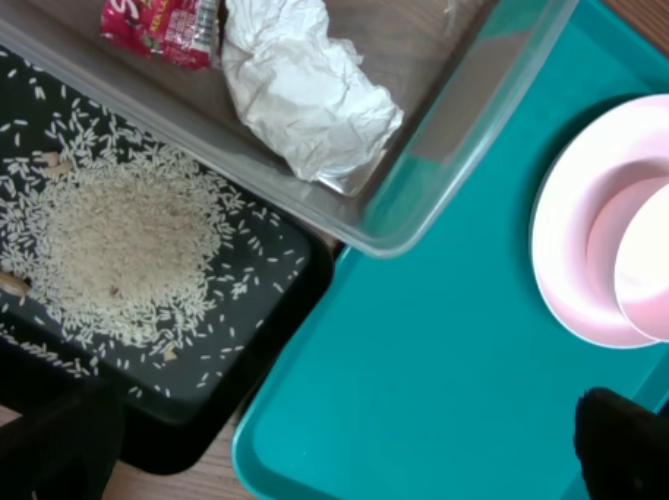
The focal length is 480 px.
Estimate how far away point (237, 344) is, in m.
0.328
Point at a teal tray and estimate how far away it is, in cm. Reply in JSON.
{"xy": [432, 375], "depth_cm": 35.9}
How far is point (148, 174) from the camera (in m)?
0.290
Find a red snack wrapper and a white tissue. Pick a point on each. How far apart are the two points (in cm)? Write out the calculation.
Red snack wrapper: pixel (160, 12), depth: about 25.7 cm
White tissue: pixel (325, 117), depth: about 25.8 cm
Gap in the image plane: about 10.7 cm
Depth gap = 25.8 - 25.7 = 0.1 cm
Straight-line distance = sqrt(gap in the image plane^2 + depth gap^2) = sqrt(10.7^2 + 0.1^2) = 10.7 cm
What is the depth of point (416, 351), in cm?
35.1
